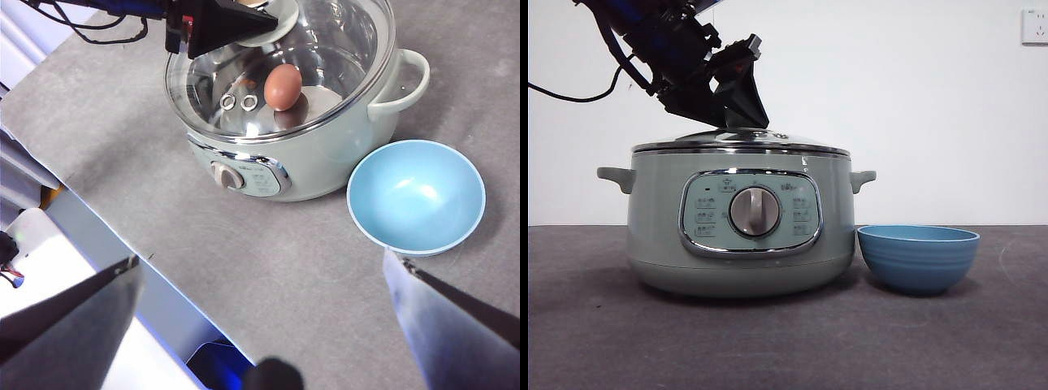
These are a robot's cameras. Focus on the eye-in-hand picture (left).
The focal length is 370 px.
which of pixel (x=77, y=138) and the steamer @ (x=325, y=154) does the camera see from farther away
Farther: pixel (x=77, y=138)
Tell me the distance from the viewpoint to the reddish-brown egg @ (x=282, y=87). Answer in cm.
Its depth is about 41.4 cm.
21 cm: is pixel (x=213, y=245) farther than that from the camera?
yes
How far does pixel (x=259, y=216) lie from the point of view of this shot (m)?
That's 0.438 m.
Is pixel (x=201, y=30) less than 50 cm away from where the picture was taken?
yes
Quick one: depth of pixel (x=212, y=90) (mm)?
438 mm, roughly.
